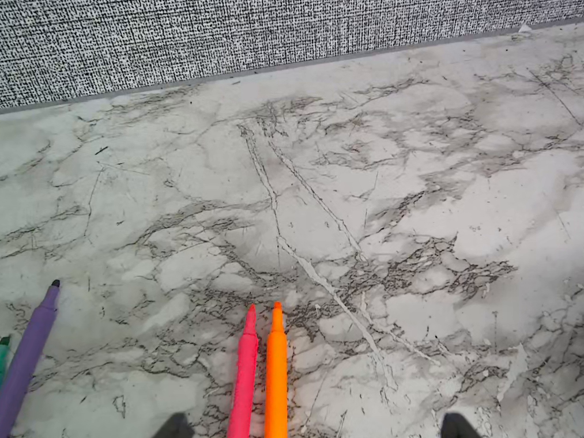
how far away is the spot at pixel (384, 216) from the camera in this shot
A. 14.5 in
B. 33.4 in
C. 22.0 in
A. 14.5 in
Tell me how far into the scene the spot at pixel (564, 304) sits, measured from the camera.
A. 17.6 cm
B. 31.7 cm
B. 31.7 cm
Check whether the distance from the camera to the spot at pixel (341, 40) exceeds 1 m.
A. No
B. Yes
A. No
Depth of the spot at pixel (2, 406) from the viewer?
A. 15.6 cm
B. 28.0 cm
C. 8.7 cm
B. 28.0 cm
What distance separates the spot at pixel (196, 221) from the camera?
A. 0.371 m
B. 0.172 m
A. 0.371 m
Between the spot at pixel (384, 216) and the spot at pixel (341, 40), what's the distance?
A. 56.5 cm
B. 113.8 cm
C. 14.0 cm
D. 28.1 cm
D. 28.1 cm
